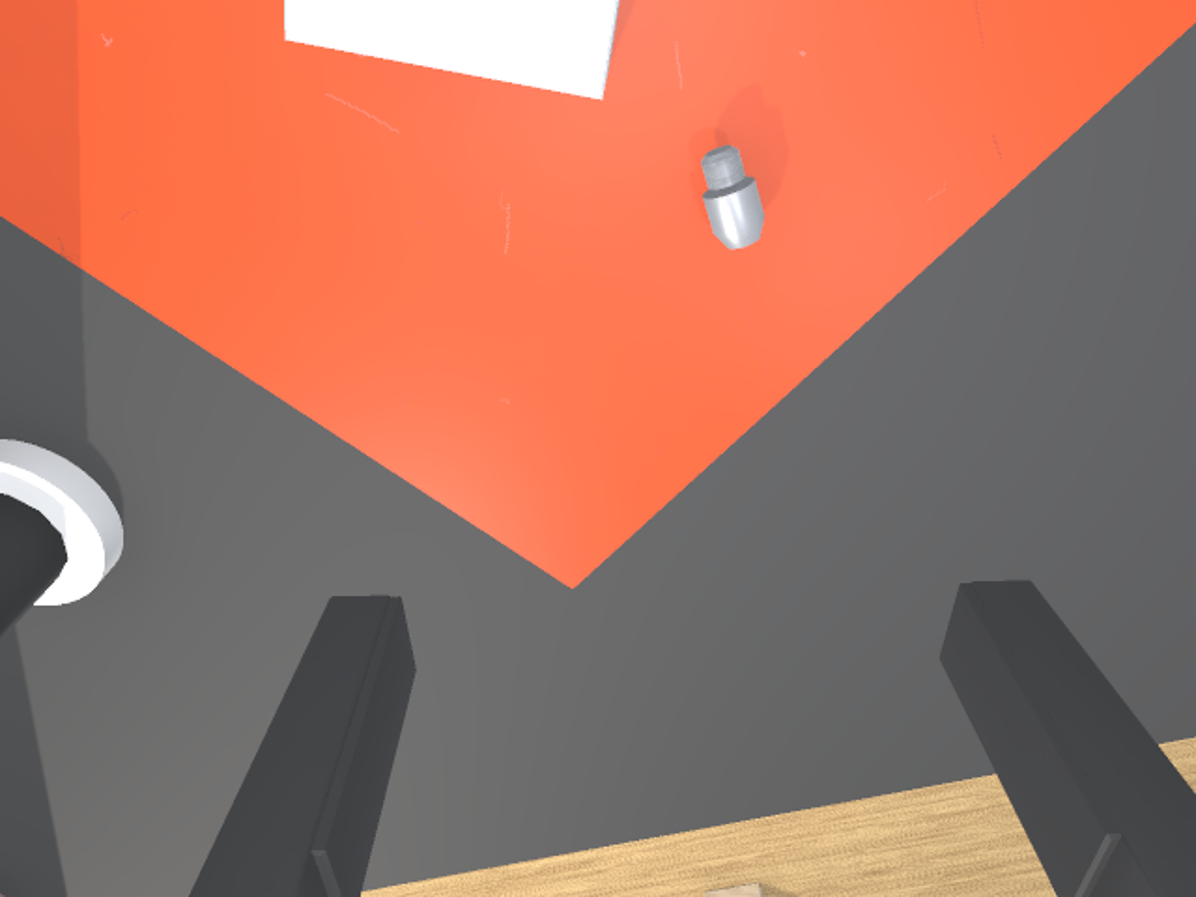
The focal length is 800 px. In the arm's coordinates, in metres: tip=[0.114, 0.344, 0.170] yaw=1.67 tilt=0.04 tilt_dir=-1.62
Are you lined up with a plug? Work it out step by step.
Plug: pixel (731, 199)
Going straight down, the gripper lands at: (647, 208)
Offset right in the picture ≈ 0.030 m
Offset up in the picture ≈ 0.008 m
Picture right, in the arm's axes = (cos(yaw), sin(yaw)) = (cos(1.67), sin(1.67)) = (-0.099, 0.995)
Picture up, in the arm's axes = (-sin(yaw), cos(yaw)) = (-0.995, -0.099)
Move = offset right × picture right + offset up × picture up = 0.030 × (-0.099, 0.995) + 0.008 × (-0.995, -0.099) = (-0.011, 0.029) m
New position = tip + move = (0.114, 0.344) + (-0.011, 0.029) = (0.103, 0.373) m
Distance to move = √((-0.011)² + 0.029²) = 0.031 m
Lined up (within 0.02 m)? 0.031 ≥ 0.02, so no
